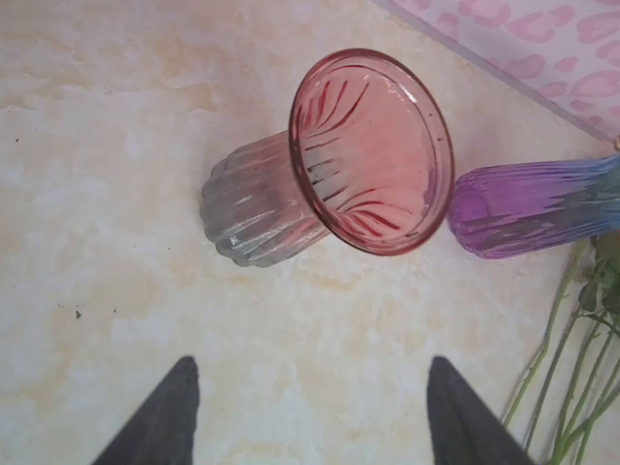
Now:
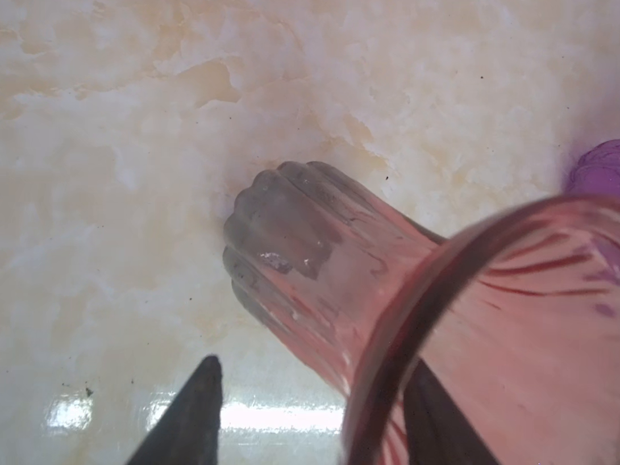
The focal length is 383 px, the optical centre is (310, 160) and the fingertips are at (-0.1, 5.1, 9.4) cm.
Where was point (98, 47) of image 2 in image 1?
[125, 64]
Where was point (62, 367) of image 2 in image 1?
[60, 290]
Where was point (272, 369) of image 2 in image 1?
[228, 315]
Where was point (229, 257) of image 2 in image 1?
[202, 216]
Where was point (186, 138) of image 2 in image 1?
[177, 130]
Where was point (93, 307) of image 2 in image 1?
[92, 244]
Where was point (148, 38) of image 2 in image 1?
[159, 64]
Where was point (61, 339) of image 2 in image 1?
[63, 266]
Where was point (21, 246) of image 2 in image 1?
[46, 189]
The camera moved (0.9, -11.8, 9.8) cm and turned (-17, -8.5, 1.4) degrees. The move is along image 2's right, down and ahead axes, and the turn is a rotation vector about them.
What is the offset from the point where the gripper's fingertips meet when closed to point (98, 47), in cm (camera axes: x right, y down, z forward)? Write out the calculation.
In image 1: (125, 64)
Lens distortion: small
With the camera's turn undone = (125, 64) rotated by (17, 8.5, -1.4) degrees = (169, -55)
Parallax in y = -55 − 47 = -102 px
Pixels from centre = -55 − 160 = -215 px
Depth = (focal length × move down − pixels from centre × move ahead) ÷ parallax = (383 × (-11.8) − (-215) × 9.8) ÷ (-102) = (-4519.4 − (-2107)) ÷ (-102) = -2412.4 ÷ (-102) = 23.7 cm
Right of the camera ≈ -13.1 cm
Down from the camera ≈ -6.5 cm
From the fingertips = (right, down, depth) − fingertips = (-13.1, -6.5, 23.7) − (-0.1, 5.1, 9.4) = (-13.0, -11.6, 14.3) cm
Between the fingers? no
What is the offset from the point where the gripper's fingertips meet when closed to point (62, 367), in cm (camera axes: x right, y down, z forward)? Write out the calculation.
In image 1: (60, 290)
Lens distortion: small
With the camera's turn undone = (60, 290) rotated by (17, 8.5, -1.4) degrees = (146, 171)
Parallax in y = 171 − 367 = -196 px
Pixels from centre = 171 − 160 = 11 px
Depth = (focal length × move down − pixels from centre × move ahead) ÷ parallax = (383 × (-11.8) − 11 × 9.8) ÷ (-196) = (-4519.4 − 107.8) ÷ (-196) = -4627.2 ÷ (-196) = 23.6 cm
Right of the camera ≈ -15.3 cm
Down from the camera ≈ 12.0 cm
From the fingertips = (right, down, depth) − fingertips = (-15.3, 12.0, 23.6) − (-0.1, 5.1, 9.4) = (-15.2, 6.9, 14.2) cm
Between the fingers? no
